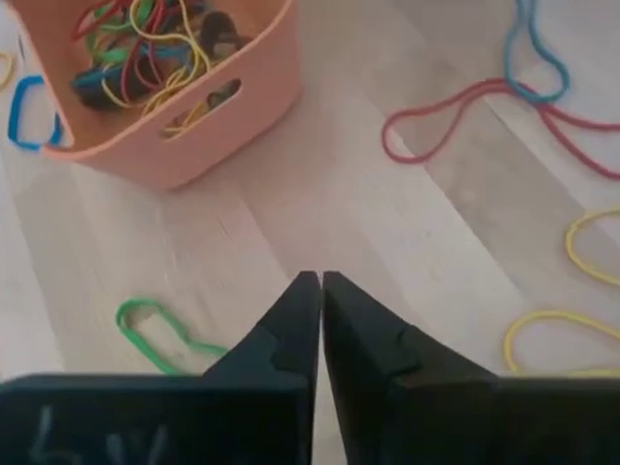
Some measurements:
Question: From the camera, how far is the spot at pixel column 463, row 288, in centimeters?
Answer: 21.0

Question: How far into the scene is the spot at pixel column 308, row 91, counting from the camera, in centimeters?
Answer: 25.8

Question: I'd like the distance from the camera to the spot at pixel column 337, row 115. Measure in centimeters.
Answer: 24.9

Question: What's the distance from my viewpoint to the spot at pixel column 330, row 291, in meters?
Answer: 0.098

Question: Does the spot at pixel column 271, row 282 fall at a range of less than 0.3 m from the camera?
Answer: Yes.

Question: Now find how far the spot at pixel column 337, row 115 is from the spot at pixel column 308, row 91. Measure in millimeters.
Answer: 26

